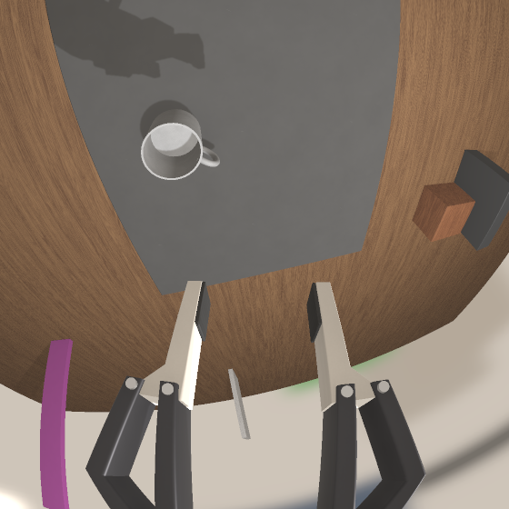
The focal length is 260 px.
Find the left/right offset of the mug at column 174, row 145 relative to the tips of the gripper. I need it in cm.

Relative to the jaws, the side-to-side position of the mug at column 174, row 145 is 14.4 centimetres left.

Estimate the camera's range to the mug at column 174, row 145. I need it in cm.

The mug at column 174, row 145 has a depth from the camera of 39.6 centimetres.

How far do the fingertips need to slide left or right to match up with the spot at column 197, row 199? I need it in cm.

Measured left/right from the fingertips, the spot at column 197, row 199 sits 12.1 centimetres left.

How far does the hand need to go straight ahead to be even with the spot at column 197, row 199? I need it in cm.

The approach-axis offset between the TCP and the spot at column 197, row 199 is 34.5 centimetres.

Distance from the jaw tips to the spot at column 278, row 129 along the approach axis? I need it in cm.

Looking down the gripper's axis, the fingertips are behind the spot at column 278, row 129 by 37.9 centimetres.

Suppose you drive the end effector forward by 70 centimetres. Would you still come up short of the spot at column 341, row 52?

nope

